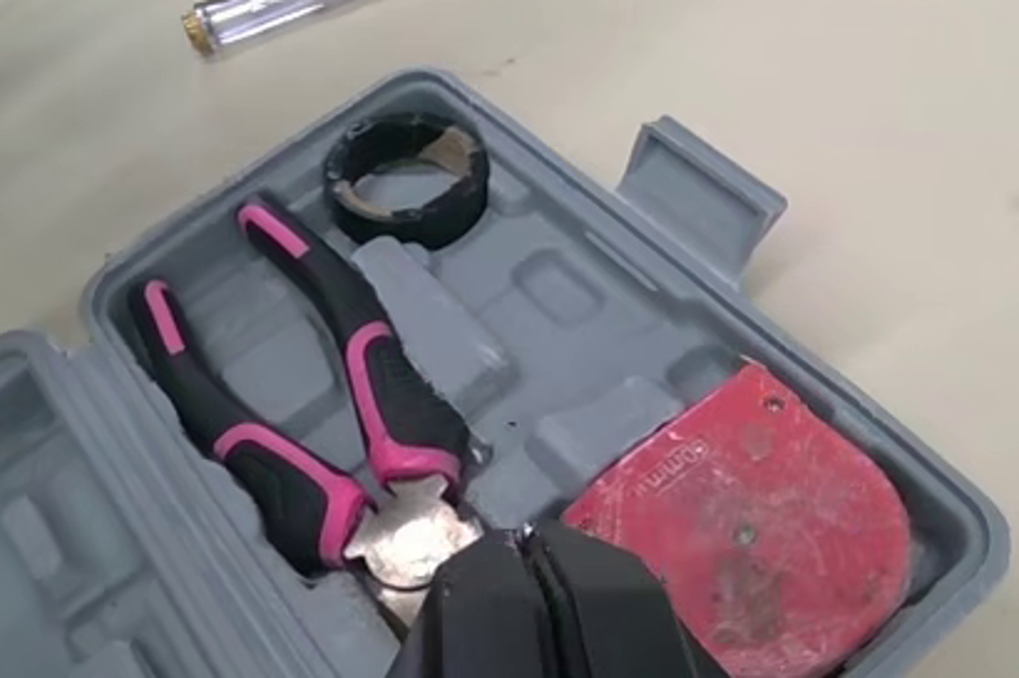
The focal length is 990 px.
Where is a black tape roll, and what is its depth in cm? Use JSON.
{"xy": [391, 140], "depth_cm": 27.2}
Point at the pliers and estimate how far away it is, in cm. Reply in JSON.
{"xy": [326, 525], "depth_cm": 21.0}
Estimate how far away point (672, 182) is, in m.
0.22
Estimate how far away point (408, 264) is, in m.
0.24
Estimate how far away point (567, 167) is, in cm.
24.4
